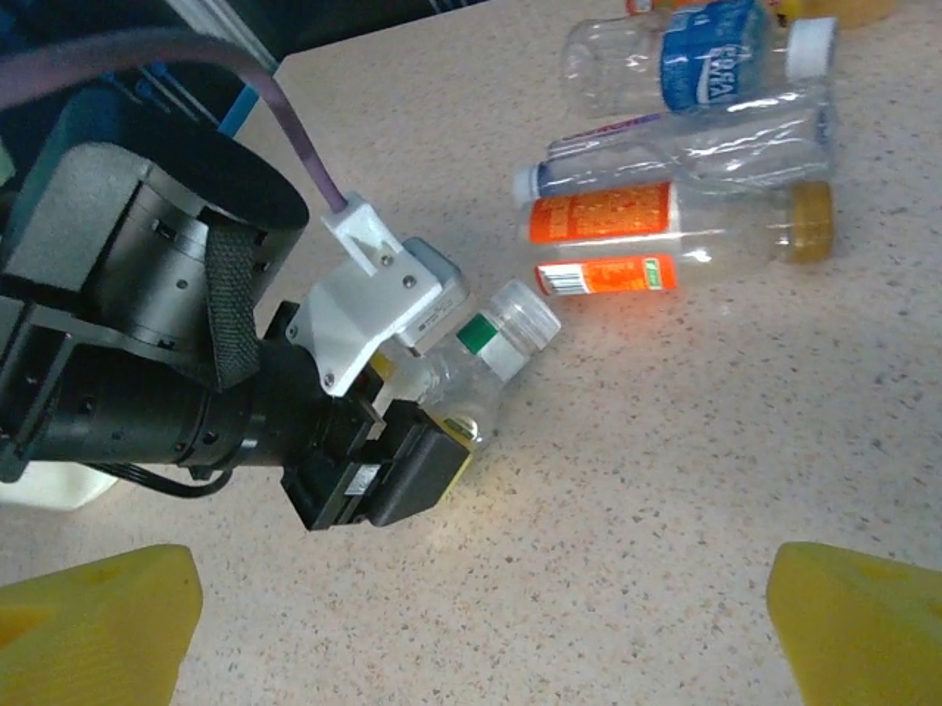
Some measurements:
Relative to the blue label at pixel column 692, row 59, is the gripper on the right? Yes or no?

no

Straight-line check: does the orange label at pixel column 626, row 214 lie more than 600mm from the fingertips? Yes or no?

no

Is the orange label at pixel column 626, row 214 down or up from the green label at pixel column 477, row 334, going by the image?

up

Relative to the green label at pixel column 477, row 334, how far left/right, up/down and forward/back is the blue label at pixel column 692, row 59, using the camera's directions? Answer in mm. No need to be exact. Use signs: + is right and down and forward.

[128, -165, 20]

